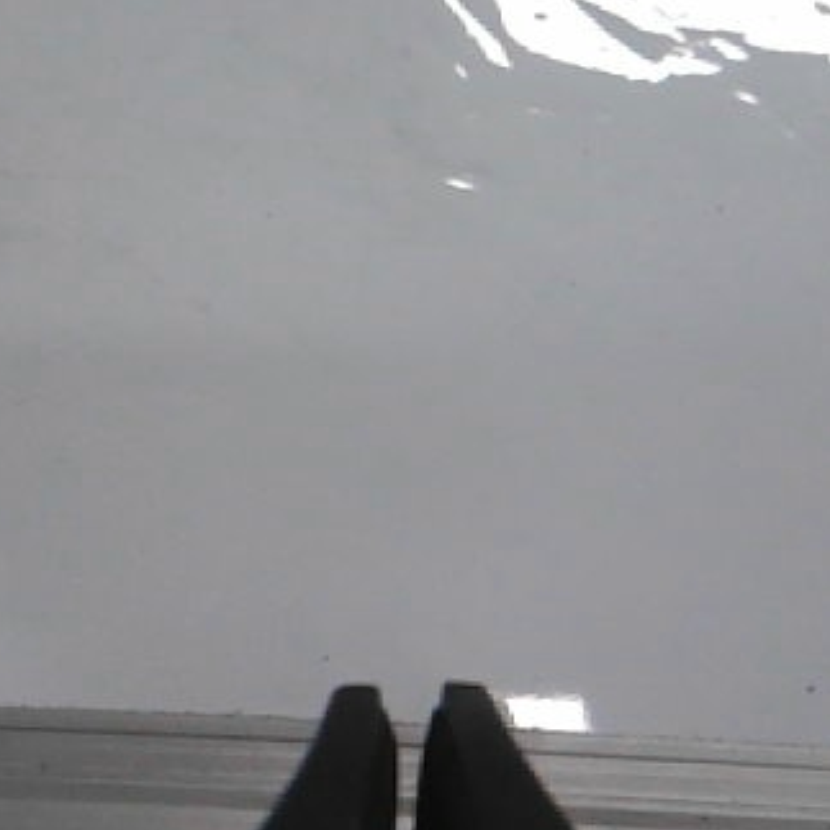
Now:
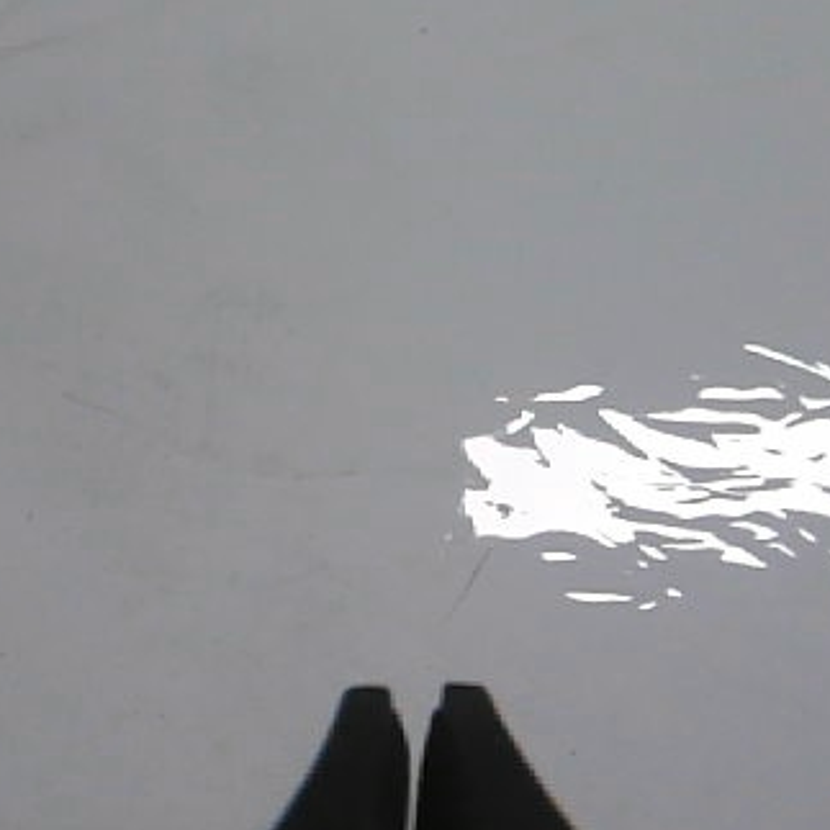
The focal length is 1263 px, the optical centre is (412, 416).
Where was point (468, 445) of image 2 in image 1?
out of view
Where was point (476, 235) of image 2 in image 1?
out of view
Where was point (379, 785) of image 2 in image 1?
on the gripper
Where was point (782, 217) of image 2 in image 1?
out of view
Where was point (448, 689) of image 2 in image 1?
on the gripper
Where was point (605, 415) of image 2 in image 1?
out of view
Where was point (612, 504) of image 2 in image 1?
out of view
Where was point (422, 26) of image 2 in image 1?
out of view
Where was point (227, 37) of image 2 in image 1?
out of view
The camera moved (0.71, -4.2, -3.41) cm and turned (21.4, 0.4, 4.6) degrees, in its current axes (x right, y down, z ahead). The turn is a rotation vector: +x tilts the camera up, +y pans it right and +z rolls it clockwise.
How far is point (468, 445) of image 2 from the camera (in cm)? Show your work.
Match in image 1: out of view, so can't triangulate
Depth: about 25.1 cm
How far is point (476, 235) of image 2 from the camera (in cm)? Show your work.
Match in image 1: out of view, so can't triangulate
Depth: about 27.5 cm
